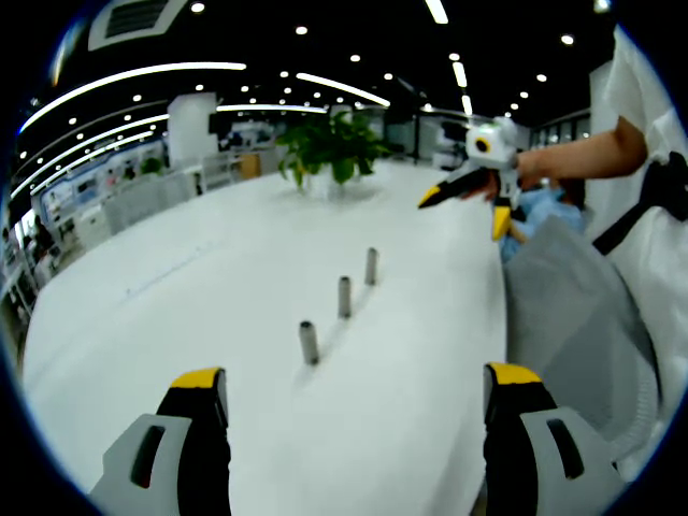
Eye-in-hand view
### Quick one: the surface at column 396, row 366 or the surface at column 339, row 433, which is farther out from the camera?
The surface at column 396, row 366 is deeper.

### Taking 350 millimetres as the threshold, is the surface at column 449, row 320 beyond it from the camera?
No

### Farther one, the surface at column 399, row 247 or the surface at column 272, row 347?
The surface at column 399, row 247, by depth.

### is the camera less than 120 millimetres away from the surface at column 498, row 214
No

### Estimate depth: the surface at column 196, row 124.
That's 3569 millimetres.

